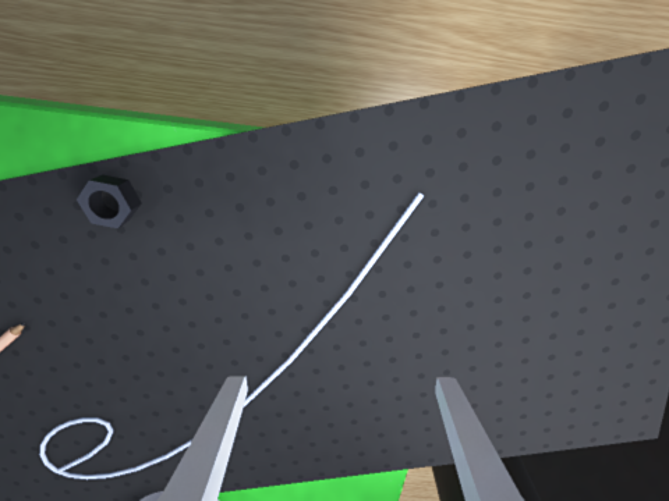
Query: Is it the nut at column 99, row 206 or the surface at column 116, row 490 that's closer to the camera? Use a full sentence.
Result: Looking at the nut at column 99, row 206 and the surface at column 116, row 490, the camera sits closer to the nut at column 99, row 206.
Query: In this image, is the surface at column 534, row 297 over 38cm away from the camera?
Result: nope
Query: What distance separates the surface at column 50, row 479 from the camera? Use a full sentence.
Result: Seen from the camera, the surface at column 50, row 479 lies at a depth of 33.4cm.
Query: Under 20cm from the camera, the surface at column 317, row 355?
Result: nope
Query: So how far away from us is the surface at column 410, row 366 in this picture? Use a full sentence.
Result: The distance between the lens and the surface at column 410, row 366 is 28.0cm.
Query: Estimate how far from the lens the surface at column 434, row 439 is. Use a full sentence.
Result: From the viewpoint of this photo, the surface at column 434, row 439 is 31.2cm away.
